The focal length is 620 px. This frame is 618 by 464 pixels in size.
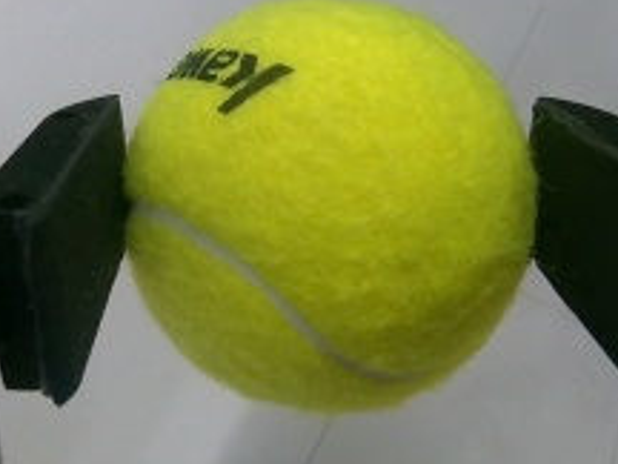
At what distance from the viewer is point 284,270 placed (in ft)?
0.224

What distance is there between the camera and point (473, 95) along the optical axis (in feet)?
0.249

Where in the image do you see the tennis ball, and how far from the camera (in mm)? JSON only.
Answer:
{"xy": [330, 201], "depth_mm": 67}

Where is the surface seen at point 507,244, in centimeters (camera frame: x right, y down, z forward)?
(2.4, 0.2, 7.7)

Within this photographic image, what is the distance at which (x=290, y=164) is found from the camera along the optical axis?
0.220ft

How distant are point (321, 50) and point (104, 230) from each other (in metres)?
0.042

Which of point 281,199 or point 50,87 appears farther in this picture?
point 50,87

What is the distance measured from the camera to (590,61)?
0.344 meters

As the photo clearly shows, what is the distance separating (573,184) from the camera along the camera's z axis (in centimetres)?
9.1

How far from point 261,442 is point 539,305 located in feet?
0.407

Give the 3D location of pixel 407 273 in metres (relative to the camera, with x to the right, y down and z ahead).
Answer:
(0.011, 0.005, 0.070)

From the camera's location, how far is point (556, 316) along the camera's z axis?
0.827 ft

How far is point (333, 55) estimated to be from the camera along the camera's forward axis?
70mm

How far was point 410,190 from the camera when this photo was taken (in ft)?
0.224

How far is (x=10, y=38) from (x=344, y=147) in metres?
0.271

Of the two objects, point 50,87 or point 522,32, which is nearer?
point 50,87

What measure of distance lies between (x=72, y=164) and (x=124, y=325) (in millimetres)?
148

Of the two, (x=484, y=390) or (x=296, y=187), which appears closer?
(x=296, y=187)
